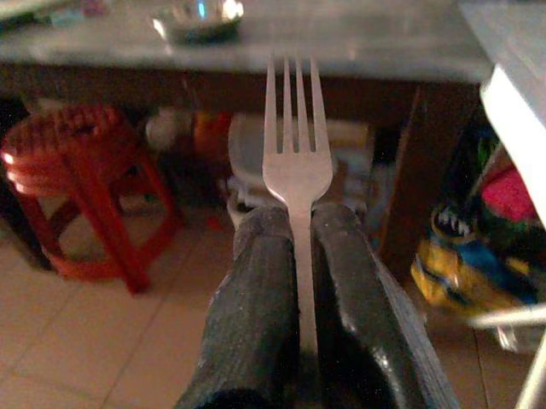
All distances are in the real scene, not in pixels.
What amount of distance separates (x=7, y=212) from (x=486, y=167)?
130.0 cm

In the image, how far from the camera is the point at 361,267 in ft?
0.218

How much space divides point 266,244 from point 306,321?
0.019 meters

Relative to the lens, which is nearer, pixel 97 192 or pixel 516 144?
pixel 516 144

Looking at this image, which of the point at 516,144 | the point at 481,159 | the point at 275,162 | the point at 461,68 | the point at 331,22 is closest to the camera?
the point at 275,162

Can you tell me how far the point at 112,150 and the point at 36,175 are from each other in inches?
6.91

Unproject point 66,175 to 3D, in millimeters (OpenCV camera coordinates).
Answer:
(-491, -53, 817)

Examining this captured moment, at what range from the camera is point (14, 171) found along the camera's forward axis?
803 mm

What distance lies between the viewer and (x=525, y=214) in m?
0.800

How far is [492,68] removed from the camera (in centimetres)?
39.3

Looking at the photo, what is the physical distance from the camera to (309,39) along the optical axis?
0.519 meters

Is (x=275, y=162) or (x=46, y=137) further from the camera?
(x=46, y=137)

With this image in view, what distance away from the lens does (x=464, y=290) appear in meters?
0.761

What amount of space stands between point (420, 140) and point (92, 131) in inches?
29.74

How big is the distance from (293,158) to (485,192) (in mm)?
928

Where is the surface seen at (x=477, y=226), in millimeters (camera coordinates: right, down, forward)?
(505, 70, 855)

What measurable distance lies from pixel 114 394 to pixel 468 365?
2.849 feet

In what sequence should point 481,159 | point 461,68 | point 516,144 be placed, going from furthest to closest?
1. point 481,159
2. point 461,68
3. point 516,144

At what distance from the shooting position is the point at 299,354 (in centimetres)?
7.0

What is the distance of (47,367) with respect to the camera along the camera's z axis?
0.904 meters

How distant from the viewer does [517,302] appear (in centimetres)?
70.3

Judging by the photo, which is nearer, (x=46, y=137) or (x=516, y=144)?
(x=516, y=144)

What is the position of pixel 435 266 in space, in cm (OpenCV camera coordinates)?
(38.7, 16.3, 82.4)
